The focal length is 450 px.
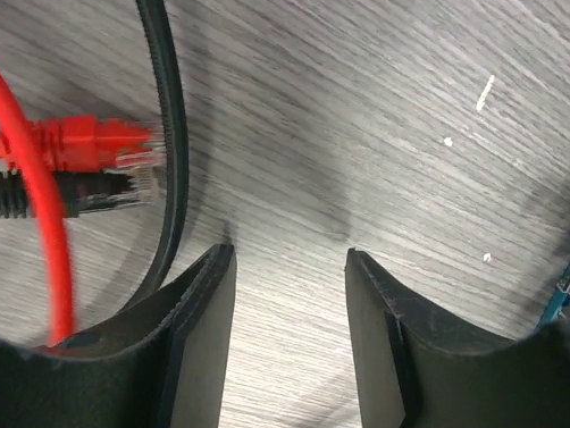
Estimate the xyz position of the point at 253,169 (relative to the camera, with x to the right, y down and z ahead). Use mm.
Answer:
(-10, -14, 140)

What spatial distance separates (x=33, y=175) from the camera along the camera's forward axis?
0.366 ft

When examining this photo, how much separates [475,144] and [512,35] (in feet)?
0.11

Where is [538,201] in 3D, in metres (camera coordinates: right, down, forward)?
(0.091, -0.005, 0.156)

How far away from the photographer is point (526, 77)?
129 millimetres

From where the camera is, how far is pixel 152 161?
0.422ft

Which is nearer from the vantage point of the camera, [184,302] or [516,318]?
[184,302]

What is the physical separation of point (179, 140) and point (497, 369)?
0.338 ft

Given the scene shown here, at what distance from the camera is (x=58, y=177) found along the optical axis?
4.70 inches

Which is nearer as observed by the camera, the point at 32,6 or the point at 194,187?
the point at 32,6

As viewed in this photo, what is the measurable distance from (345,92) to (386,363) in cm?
7.7

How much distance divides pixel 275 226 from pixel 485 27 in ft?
0.29

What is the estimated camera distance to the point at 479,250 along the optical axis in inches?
6.58

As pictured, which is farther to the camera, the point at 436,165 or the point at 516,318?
the point at 516,318

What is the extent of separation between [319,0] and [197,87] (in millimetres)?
41

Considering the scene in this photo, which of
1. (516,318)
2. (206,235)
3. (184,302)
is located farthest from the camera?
(516,318)

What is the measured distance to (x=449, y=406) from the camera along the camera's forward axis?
2.20 inches

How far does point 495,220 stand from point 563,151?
1.27 inches

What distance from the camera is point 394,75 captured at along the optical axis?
12.6 cm

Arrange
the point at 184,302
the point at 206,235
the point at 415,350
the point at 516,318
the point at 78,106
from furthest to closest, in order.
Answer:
1. the point at 516,318
2. the point at 206,235
3. the point at 78,106
4. the point at 184,302
5. the point at 415,350

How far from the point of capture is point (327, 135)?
0.445 ft

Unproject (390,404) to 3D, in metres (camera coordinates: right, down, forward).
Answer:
(0.020, 0.036, 0.085)

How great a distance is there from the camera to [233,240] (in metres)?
0.15
